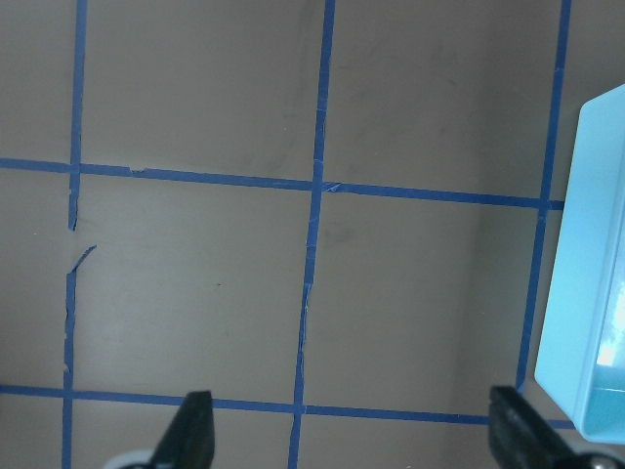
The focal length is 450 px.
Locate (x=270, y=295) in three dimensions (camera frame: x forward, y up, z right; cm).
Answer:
(47.7, -6.4, -4.7)

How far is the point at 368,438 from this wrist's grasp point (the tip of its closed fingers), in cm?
37.8

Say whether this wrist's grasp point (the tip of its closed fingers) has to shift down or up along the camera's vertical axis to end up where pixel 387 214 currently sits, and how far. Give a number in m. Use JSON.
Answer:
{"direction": "up", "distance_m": 0.078}

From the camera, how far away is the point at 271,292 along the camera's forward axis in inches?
18.77

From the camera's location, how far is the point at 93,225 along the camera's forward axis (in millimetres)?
466

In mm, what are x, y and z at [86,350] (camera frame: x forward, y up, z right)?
(480, -122, -241)

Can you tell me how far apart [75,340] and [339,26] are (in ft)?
1.384

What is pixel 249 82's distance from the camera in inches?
17.85

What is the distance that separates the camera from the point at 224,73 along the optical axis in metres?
0.452

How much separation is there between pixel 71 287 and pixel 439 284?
0.385 m

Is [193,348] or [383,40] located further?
[193,348]

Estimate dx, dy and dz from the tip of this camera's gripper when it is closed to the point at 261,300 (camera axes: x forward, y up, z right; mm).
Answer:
(317, -12, -68)

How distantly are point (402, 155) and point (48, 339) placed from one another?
41.8 cm

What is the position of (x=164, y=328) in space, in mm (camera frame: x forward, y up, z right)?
(479, -99, -158)

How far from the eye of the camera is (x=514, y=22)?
1.485 feet

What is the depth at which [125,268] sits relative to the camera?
0.471 m

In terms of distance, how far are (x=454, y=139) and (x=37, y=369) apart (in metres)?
0.500

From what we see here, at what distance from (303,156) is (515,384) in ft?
1.100

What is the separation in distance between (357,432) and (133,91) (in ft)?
1.401

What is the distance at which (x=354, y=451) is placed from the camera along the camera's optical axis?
0.498m

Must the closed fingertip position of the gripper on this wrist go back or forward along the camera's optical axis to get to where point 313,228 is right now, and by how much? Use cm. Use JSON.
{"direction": "forward", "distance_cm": 31.0}

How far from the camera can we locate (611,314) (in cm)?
48.6

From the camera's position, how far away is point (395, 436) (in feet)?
1.630
